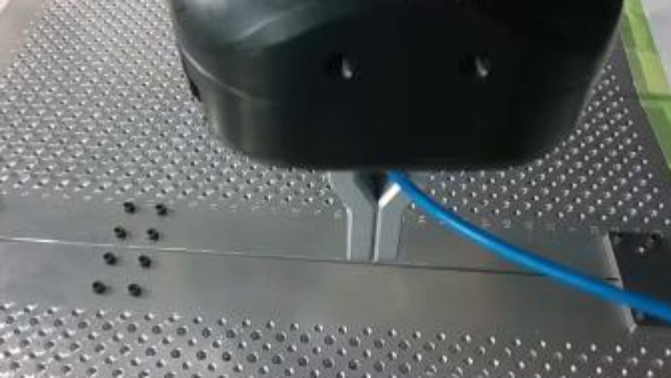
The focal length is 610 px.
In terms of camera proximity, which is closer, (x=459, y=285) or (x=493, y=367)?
(x=493, y=367)

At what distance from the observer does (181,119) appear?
66.2 centimetres

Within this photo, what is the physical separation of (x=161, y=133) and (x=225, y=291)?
0.217m

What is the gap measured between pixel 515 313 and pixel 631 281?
11.0cm

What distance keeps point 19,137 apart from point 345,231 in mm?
359

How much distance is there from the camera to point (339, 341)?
0.484 metres

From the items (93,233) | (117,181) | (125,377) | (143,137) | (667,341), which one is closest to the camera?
(125,377)

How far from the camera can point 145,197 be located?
584mm

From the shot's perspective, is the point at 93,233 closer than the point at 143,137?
Yes

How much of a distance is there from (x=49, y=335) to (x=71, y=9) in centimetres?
48.8

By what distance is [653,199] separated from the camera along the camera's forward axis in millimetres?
600

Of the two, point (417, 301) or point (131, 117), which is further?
point (131, 117)

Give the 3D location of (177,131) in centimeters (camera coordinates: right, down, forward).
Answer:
(-16.8, -6.2, 64.9)

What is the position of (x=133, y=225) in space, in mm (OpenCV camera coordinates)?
(-187, 33, 560)

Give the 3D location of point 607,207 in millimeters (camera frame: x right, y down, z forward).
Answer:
(263, 18, 591)

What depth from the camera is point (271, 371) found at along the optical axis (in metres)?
0.465

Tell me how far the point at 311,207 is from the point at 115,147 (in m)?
0.219

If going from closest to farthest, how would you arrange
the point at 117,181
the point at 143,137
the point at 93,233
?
the point at 93,233 < the point at 117,181 < the point at 143,137

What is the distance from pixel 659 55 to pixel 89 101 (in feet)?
2.238

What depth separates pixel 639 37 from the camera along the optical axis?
31.07 inches

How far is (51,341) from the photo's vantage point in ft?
1.570

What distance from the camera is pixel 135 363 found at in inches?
18.51

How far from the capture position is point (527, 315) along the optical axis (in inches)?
19.92
